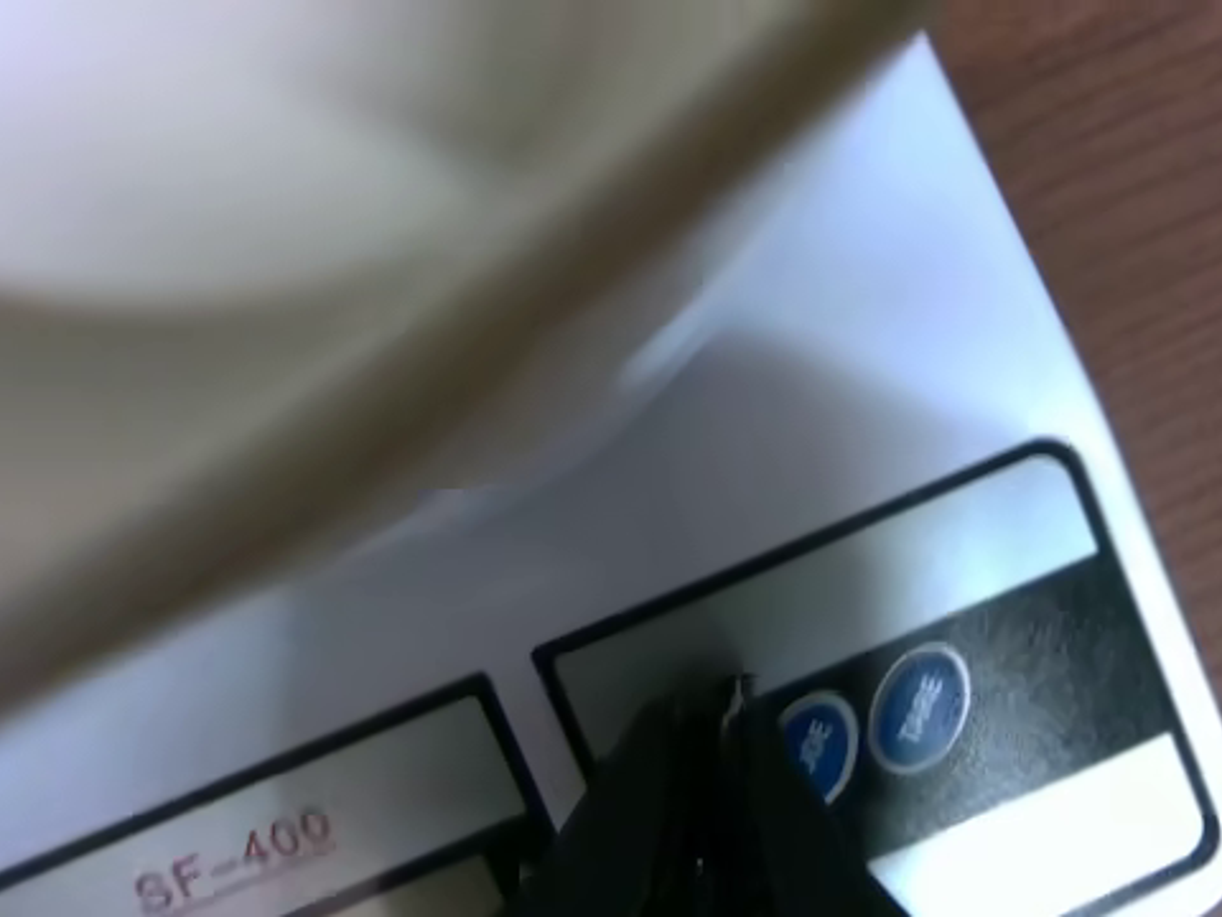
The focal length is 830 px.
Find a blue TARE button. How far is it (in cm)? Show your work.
Location: (920, 701)
Edges: (889, 770), (950, 647)
Size in pixels = sqrt((950 - 889)^2 + (770 - 647)^2) = 137 px
Real size ≈ 1.6 cm
Distance from the camera = focal length * real size / size in pixels = 830 * 1.6 / 137 = 9.7 cm
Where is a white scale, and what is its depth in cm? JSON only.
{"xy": [322, 760], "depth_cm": 9.2}
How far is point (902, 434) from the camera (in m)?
0.096
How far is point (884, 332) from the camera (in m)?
0.097
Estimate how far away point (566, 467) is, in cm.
9.6
